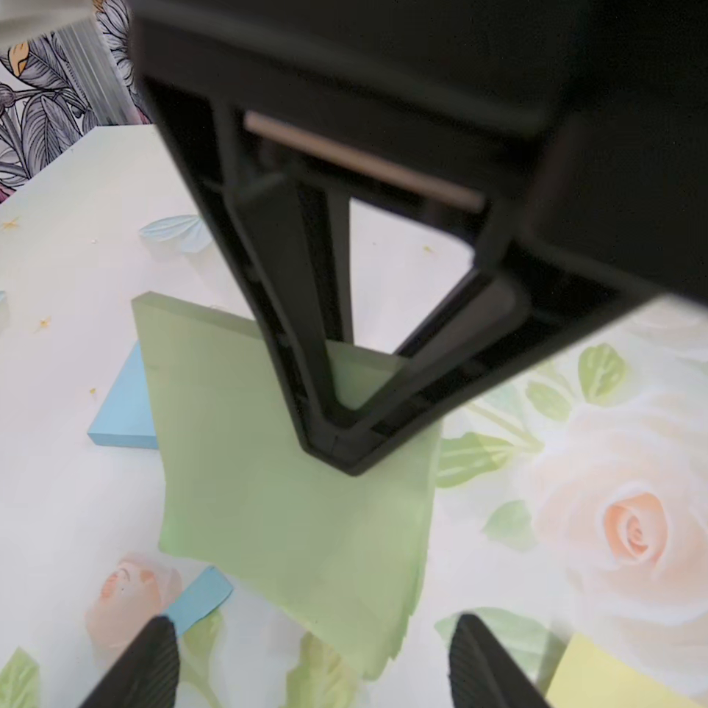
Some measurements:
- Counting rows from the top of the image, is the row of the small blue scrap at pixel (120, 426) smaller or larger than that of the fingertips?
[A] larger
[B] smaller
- B
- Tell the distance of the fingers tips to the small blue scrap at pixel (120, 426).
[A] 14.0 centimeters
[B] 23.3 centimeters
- B
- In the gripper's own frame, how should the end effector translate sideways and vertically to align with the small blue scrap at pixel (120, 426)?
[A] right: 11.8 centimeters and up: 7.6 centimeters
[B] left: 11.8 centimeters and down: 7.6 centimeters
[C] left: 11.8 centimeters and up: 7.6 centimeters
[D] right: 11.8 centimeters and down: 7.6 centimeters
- B
